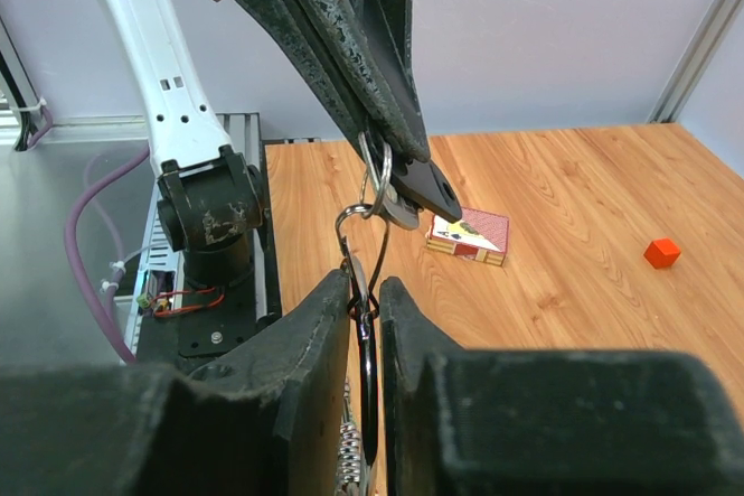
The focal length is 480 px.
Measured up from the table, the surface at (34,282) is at 0.000 m.
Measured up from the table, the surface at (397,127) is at 0.345 m.
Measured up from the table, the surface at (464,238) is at 0.019 m.
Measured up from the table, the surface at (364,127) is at 0.343 m.
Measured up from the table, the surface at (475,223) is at 0.020 m.
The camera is 0.407 m above the table.
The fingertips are 0.290 m off the table.
